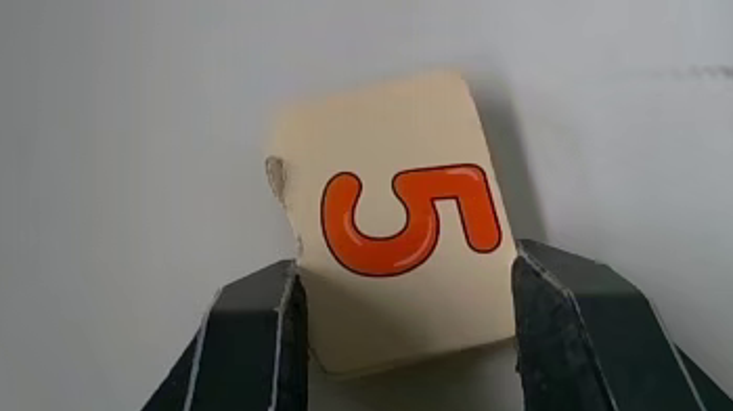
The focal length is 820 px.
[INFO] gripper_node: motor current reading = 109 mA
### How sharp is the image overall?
Somewhat soft and low-resolution

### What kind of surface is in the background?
A plain, pale grey-white surface

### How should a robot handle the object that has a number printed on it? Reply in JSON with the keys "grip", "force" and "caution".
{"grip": "hold it by two opposite edges", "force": "gentle", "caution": "avoid the worn, chipped edge and don't scratch the printed face"}

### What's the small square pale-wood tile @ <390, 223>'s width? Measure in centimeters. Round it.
3 cm.

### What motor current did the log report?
The log reported a motor current of 109 mA.

